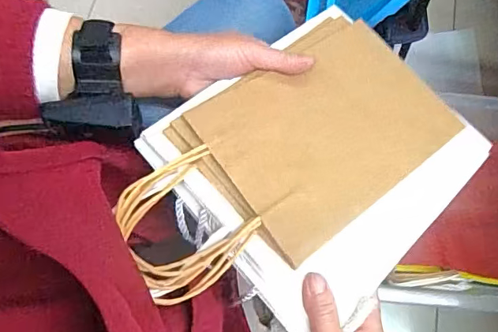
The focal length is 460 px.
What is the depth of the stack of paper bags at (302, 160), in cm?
37.8
